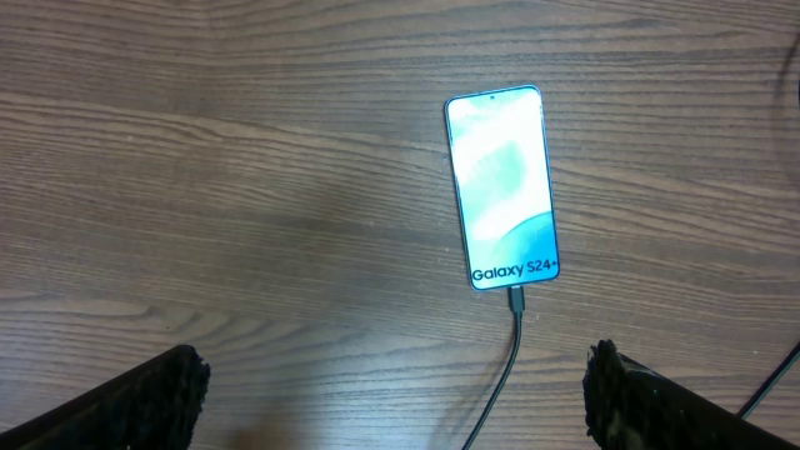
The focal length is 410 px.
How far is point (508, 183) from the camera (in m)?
0.326
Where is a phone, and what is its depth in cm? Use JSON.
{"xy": [495, 119], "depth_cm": 31.9}
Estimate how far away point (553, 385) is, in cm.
35.6
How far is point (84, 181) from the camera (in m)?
0.330
